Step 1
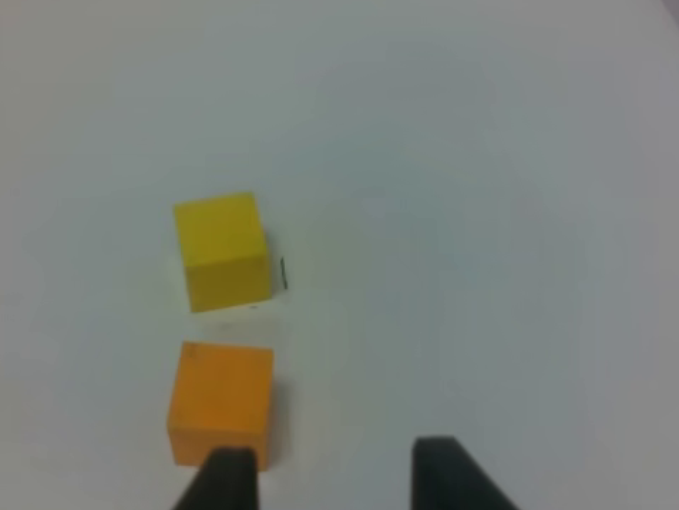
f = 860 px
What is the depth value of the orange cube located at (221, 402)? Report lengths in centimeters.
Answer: 36.0
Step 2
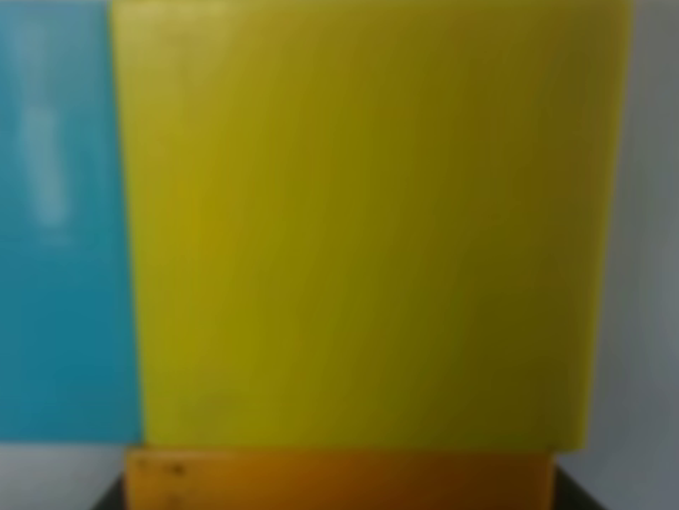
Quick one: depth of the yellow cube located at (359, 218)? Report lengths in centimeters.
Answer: 8.9
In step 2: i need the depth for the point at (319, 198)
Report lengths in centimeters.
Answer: 8.8
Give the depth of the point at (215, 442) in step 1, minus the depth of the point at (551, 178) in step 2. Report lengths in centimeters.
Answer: 27.1
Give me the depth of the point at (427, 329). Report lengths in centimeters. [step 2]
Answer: 9.3
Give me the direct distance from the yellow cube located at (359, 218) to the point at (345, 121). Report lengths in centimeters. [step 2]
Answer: 1.0
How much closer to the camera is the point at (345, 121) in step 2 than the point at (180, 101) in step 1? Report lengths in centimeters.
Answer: 44.3
